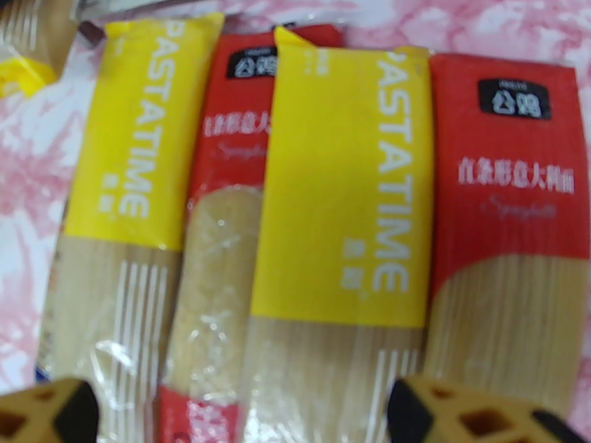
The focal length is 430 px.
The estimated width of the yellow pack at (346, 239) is three inches.
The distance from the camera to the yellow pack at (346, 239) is seven inches.
